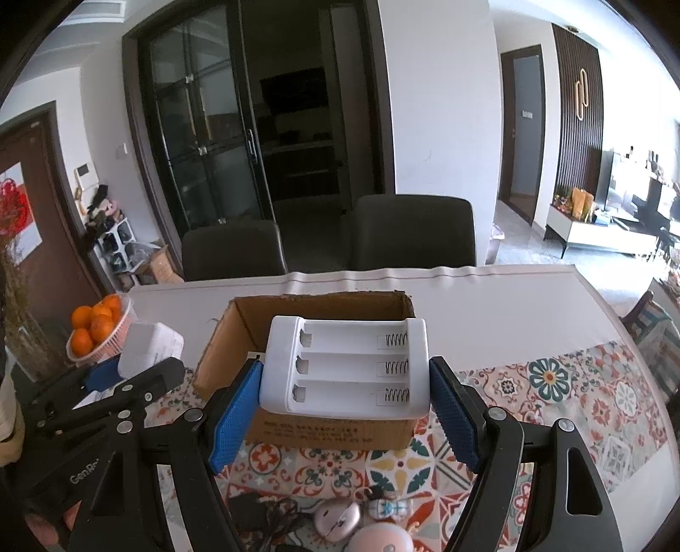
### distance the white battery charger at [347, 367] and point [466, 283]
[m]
In the real scene, the white battery charger at [347, 367] and point [466, 283] are separated by 0.514 metres, point to point.

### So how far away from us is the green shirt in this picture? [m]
I'd need a view that shows the green shirt, and this one doesn't.

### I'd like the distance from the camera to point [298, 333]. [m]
The photo places point [298, 333] at a depth of 0.118 metres.

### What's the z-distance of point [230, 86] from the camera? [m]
Point [230, 86] lies at roughly 1.016 metres from the camera.

